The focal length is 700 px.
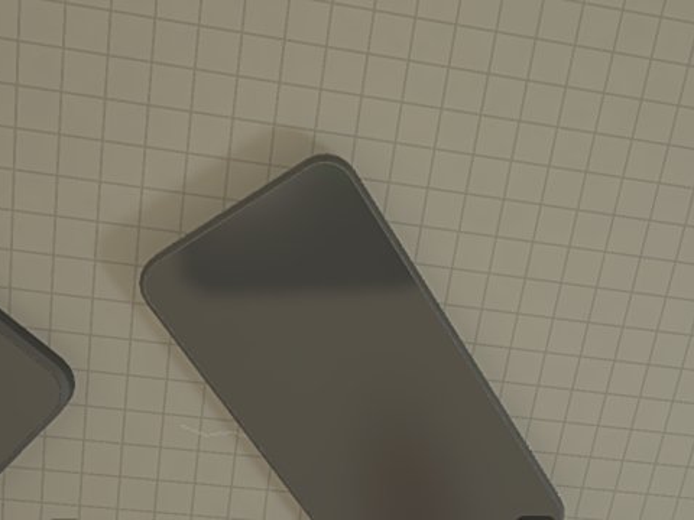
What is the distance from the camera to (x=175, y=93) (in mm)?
195

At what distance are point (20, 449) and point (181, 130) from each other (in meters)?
0.105

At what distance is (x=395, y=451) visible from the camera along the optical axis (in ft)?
0.706

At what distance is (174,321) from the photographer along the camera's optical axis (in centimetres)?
20.2

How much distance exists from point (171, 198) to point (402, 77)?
7.3 centimetres

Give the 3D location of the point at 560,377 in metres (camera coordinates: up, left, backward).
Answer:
(-0.037, -0.068, -0.220)

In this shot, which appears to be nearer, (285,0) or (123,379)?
(285,0)

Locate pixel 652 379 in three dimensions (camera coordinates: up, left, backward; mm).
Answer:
(-38, -98, -221)

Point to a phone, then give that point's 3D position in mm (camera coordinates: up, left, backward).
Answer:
[341,357], at (-29, 1, -207)

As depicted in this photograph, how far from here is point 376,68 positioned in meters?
0.195

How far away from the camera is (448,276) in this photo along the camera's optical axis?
21.0 centimetres

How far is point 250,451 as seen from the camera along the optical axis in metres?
0.222

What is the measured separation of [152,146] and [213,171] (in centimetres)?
1.8

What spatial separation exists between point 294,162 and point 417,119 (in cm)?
3.7

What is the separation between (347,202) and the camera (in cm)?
19.5

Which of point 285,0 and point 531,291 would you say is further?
point 531,291

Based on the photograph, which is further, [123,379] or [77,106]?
[123,379]

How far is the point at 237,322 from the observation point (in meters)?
0.203
